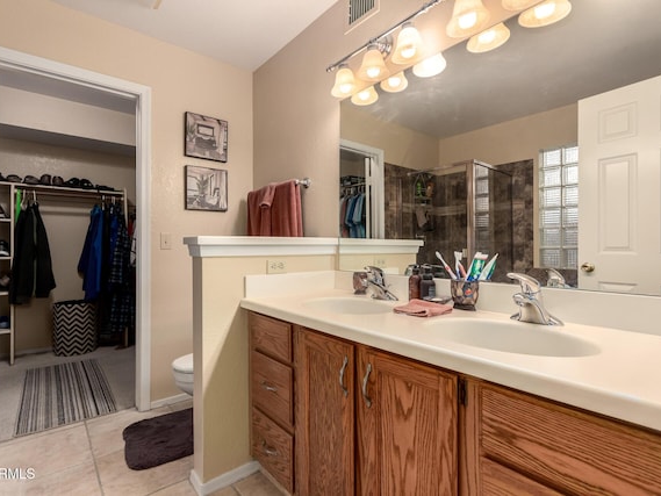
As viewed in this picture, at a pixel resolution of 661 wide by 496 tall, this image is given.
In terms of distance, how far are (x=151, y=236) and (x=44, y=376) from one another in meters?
1.73

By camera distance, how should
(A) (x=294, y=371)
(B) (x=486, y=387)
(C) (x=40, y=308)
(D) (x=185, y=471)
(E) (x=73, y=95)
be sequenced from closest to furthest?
(B) (x=486, y=387) < (A) (x=294, y=371) < (D) (x=185, y=471) < (E) (x=73, y=95) < (C) (x=40, y=308)

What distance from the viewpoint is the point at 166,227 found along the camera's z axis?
2277 mm

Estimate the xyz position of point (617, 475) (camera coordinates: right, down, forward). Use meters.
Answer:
(0.48, 0.38, 0.57)

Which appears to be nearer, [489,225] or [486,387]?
[486,387]

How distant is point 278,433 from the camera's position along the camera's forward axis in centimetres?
140

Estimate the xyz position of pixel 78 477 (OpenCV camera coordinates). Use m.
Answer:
(-1.17, 1.06, 1.54)

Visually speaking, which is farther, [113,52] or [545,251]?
[113,52]

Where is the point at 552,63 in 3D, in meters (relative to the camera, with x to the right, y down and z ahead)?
(0.76, -0.63, 1.18)

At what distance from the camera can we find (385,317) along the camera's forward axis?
1166 mm

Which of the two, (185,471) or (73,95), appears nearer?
(185,471)

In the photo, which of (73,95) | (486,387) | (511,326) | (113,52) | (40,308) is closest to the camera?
(486,387)

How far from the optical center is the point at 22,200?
321 cm

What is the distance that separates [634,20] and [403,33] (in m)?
0.81

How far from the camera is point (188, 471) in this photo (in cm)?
162

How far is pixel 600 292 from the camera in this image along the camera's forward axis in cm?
105

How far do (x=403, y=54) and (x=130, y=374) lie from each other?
3.10m

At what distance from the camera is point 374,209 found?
6.02 ft

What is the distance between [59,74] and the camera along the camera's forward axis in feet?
6.34

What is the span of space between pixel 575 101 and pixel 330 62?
1.33m

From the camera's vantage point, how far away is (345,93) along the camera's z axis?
1.86 m

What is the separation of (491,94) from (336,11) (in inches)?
45.4

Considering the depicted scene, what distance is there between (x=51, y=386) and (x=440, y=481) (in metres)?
3.02
